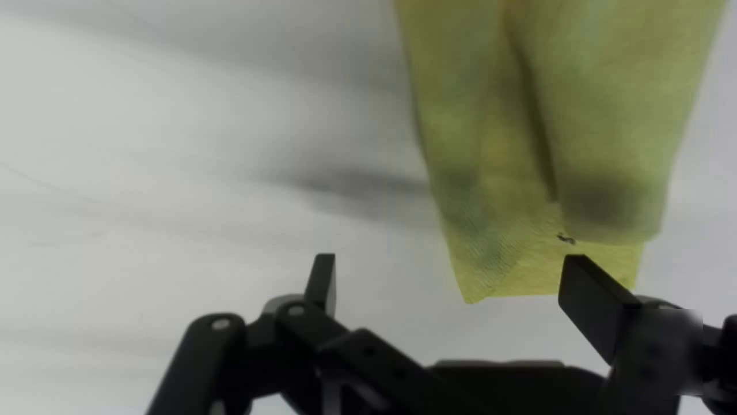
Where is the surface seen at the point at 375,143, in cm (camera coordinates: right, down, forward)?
(0.2, -2.9, 18.8)

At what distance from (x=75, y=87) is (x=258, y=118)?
0.072 metres

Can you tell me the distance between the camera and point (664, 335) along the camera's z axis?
10.2cm

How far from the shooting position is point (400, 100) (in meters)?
0.183

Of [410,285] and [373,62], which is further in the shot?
[410,285]

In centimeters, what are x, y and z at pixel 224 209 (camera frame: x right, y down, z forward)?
(-6.7, 0.0, 19.2)

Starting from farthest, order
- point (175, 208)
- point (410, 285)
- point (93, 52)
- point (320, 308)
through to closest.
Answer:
point (410, 285)
point (175, 208)
point (93, 52)
point (320, 308)

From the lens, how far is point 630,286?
0.215 m

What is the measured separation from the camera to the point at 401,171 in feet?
0.637

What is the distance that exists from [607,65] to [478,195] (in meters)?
0.073

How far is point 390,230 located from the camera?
203 millimetres

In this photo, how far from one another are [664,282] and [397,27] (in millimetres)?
200

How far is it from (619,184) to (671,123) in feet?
0.110

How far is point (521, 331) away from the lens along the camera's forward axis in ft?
0.762

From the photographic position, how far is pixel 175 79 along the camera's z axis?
0.562 ft

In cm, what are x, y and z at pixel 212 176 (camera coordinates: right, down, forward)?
(-7.0, -1.5, 18.6)

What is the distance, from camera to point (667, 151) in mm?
186

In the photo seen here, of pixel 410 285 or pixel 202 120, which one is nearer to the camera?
pixel 202 120

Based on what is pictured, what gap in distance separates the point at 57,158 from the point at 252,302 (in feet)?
0.343

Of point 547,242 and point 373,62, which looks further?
point 547,242

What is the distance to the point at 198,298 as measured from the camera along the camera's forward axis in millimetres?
206

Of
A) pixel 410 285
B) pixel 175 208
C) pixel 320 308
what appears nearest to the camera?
pixel 320 308

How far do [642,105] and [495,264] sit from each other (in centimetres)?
9.2
